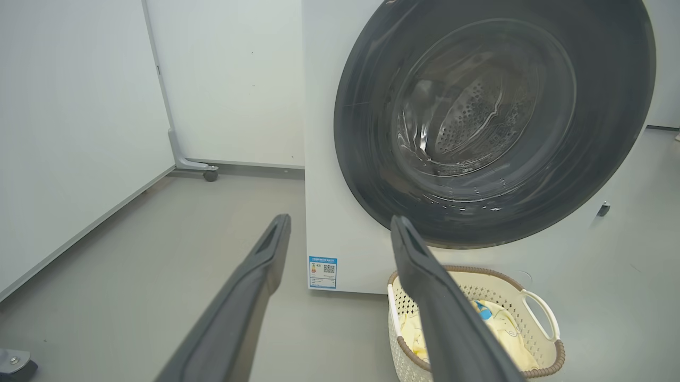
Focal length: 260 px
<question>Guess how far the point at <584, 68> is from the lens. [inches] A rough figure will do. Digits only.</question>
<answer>15</answer>
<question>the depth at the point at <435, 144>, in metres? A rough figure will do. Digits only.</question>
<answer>0.51</answer>
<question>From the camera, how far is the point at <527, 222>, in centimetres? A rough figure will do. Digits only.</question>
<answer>47</answer>
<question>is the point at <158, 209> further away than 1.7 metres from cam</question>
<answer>No</answer>
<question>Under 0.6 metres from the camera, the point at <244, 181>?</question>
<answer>No</answer>
